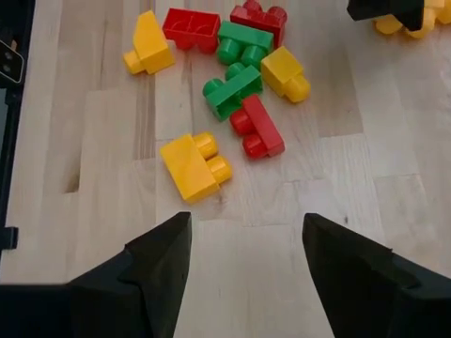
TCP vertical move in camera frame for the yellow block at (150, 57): up
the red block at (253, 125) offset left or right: right: 21 millimeters
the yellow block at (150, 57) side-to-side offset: left: 96 millimeters
